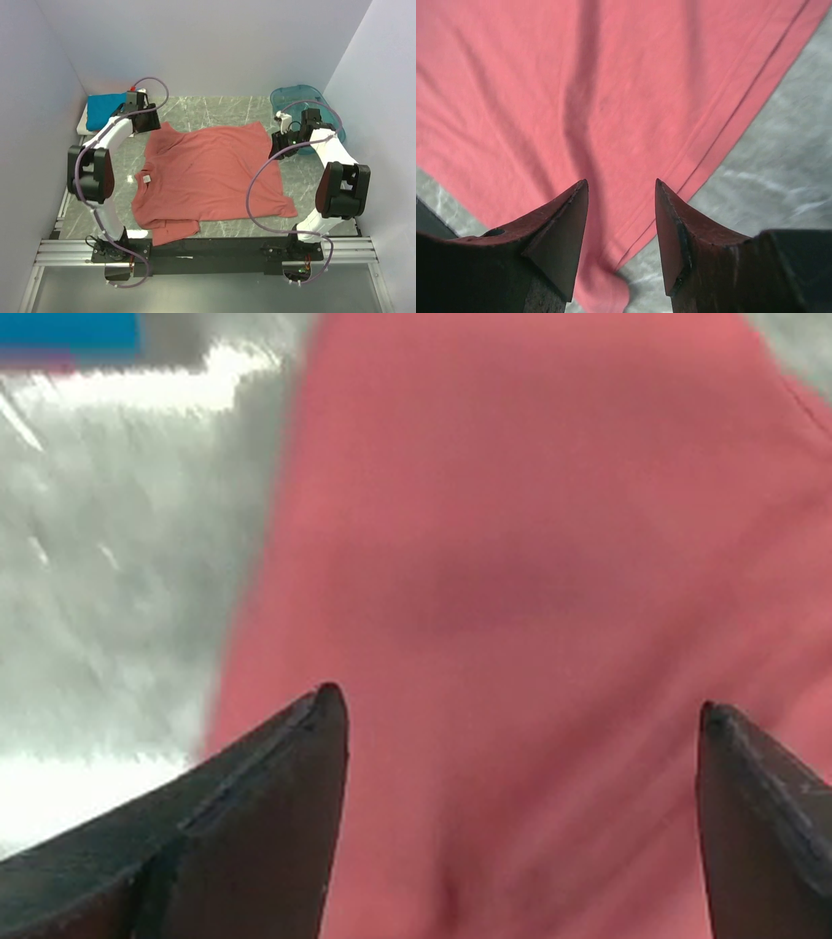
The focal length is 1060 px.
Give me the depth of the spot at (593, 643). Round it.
around 0.25 meters
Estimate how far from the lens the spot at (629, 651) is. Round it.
around 0.26 meters
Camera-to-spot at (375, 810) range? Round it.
around 0.26 meters
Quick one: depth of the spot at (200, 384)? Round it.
around 0.23 meters
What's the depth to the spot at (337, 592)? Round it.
around 0.25 meters
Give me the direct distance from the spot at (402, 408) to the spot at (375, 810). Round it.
around 0.09 meters
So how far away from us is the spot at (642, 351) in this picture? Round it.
around 0.24 meters
